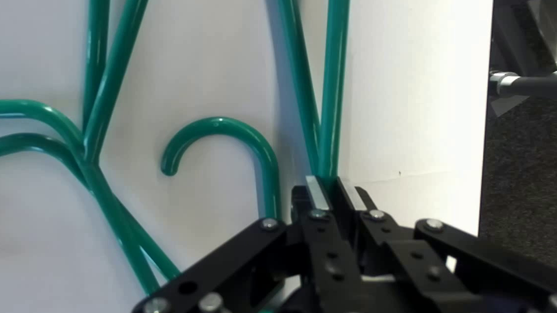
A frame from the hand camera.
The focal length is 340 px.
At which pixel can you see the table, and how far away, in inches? <419, 104>, 7 inches
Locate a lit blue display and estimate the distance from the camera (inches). no lit blue display in this image
